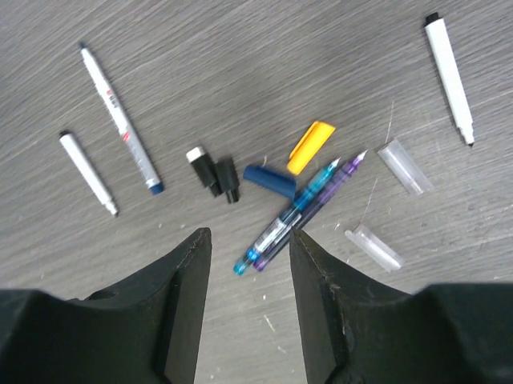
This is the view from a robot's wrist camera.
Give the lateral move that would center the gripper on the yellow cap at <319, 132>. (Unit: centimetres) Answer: 5 cm to the right.
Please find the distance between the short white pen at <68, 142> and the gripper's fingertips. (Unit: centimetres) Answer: 20 cm.
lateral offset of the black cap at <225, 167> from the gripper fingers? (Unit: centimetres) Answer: 2 cm to the left.
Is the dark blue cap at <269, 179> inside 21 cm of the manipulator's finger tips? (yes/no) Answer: Yes.
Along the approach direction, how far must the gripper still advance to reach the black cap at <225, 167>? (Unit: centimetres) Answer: 8 cm.
